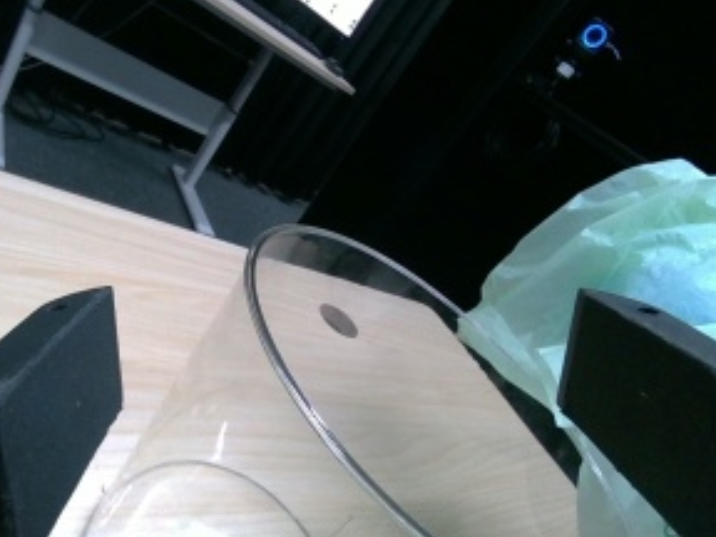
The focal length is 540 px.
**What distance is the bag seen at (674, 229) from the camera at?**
about 31 centimetres

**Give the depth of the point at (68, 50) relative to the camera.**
about 174 centimetres

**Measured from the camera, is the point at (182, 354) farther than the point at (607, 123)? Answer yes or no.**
no

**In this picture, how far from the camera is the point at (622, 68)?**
about 160 centimetres

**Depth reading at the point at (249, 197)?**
about 280 centimetres

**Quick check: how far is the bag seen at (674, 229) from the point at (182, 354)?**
about 31 centimetres

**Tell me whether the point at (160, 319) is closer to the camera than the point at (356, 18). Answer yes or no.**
yes

